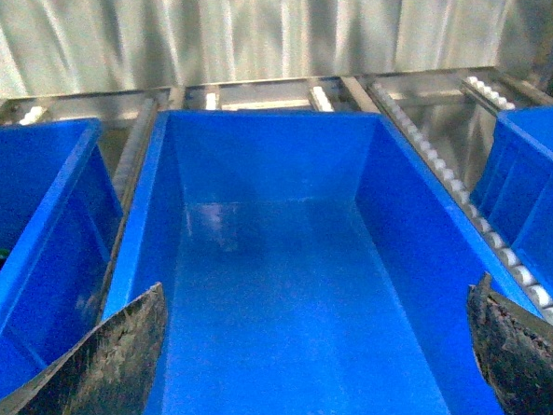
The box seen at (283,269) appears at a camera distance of 561 mm.
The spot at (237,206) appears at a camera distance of 674 mm.
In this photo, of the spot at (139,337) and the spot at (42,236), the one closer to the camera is the spot at (139,337).
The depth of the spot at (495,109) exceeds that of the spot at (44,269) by 587 mm.
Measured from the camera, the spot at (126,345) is 81 mm away.
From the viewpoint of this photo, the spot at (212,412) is 387 mm away.
